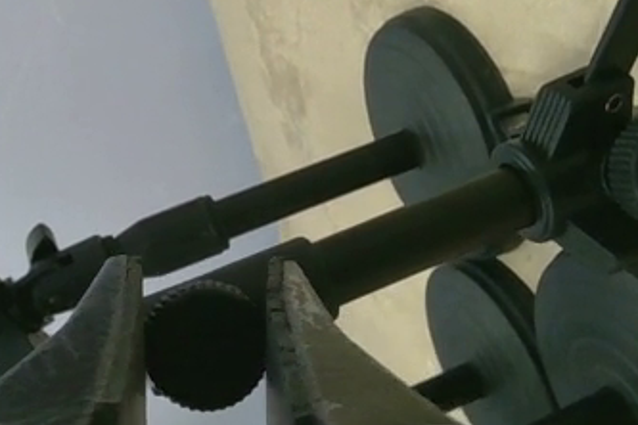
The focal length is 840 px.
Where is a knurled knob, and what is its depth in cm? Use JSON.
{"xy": [205, 345], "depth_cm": 11.9}
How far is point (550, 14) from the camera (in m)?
0.27
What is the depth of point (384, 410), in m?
0.08
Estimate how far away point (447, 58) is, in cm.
31.5
